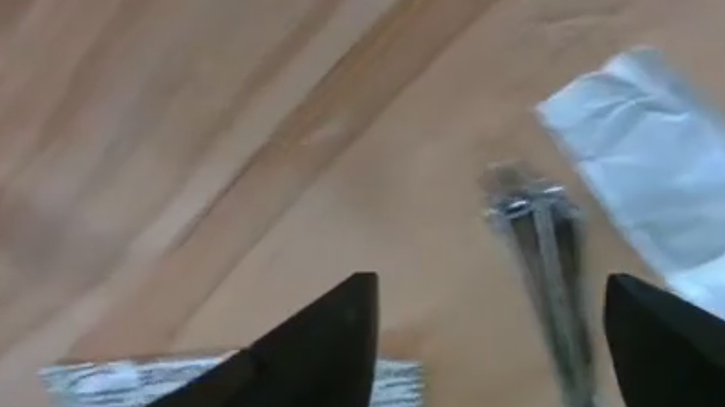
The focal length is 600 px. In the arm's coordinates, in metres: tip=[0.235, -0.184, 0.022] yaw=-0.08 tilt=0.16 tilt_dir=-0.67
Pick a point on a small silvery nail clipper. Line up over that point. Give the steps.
Small silvery nail clipper: pixel (533, 215)
Where the gripper would land: (470, 254)
Gap right in the picture ≈ 0.012 m
Gap up in the picture ≈ 0.009 m
Picture right, in the arm's axes = (cos(yaw), sin(yaw)) = (cos(-0.08), sin(-0.08)) = (0.997, -0.080)
Picture up, in the arm's axes = (-sin(yaw), cos(yaw)) = (0.080, 0.997)
Move = gap right · picture right + gap up · picture up = 0.012 · (0.997, -0.080) + 0.009 · (0.080, 0.997) = (0.013, 0.008) m
New position = tip + move = (0.235, -0.184) + (0.013, 0.008) = (0.248, -0.176) m
Distance to move = √(0.013² + 0.008²) = 0.015 m
Already lined up (within 0.02 m)? 0.015 < 0.02, so yes
